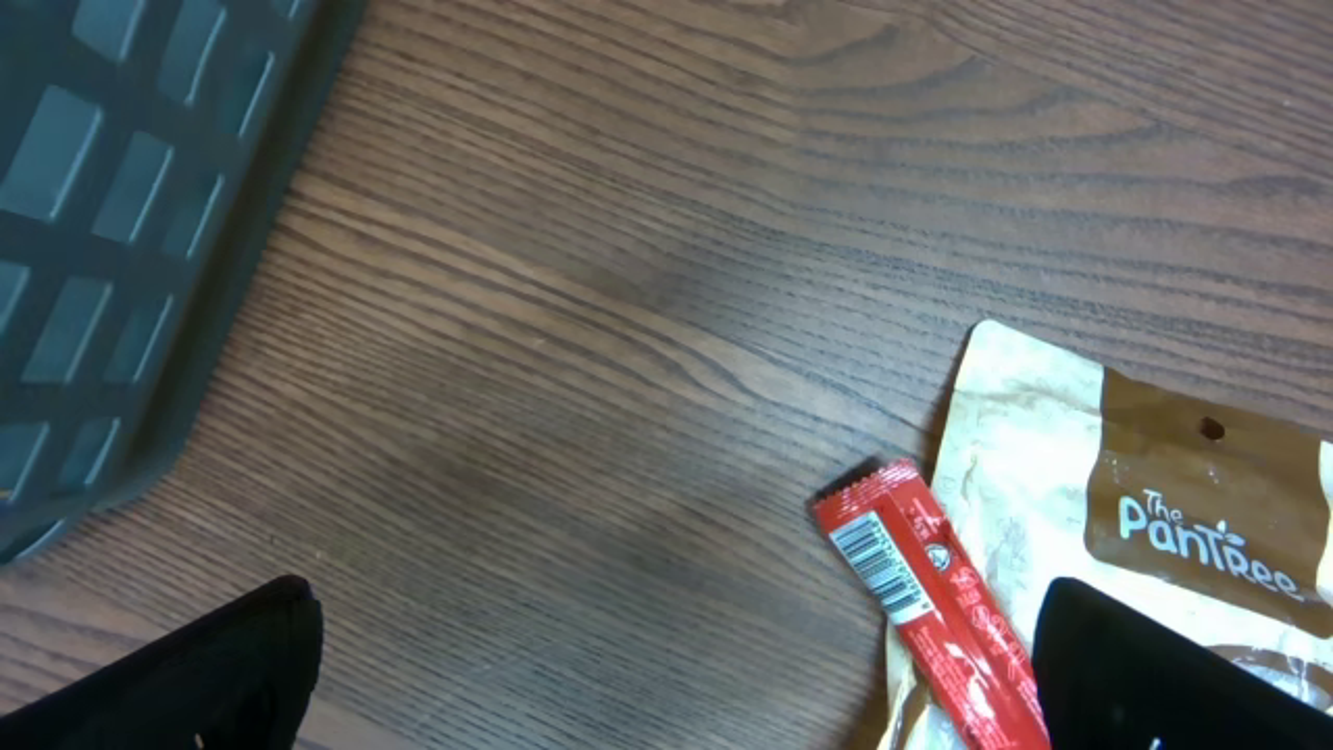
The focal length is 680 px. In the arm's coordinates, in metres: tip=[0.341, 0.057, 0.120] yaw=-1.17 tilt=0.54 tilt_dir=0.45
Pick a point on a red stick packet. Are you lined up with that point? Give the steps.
Red stick packet: at (886, 528)
Spot straight below the gripper: (677, 511)
Error right in the image: about 0.064 m
Error up in the image: about -0.002 m
Image right, in the arm's axes = (cos(yaw), sin(yaw)) = (cos(-1.17), sin(-1.17)) = (0.390, -0.921)
Image up, in the arm's axes = (-sin(yaw), cos(yaw)) = (0.921, 0.390)
Move = error right * image right + error up * image up = 0.064 * (0.390, -0.921) + (-0.002) * (0.921, 0.390) = (0.023, -0.060) m
Goal = tip + move = (0.341, 0.057) + (0.023, -0.060) = (0.364, -0.003) m
Distance to move = sqrt(0.023^2 + (-0.060)^2) = 0.064 m
Lined up (within 0.02 m)? 0.064 >= 0.02, so no
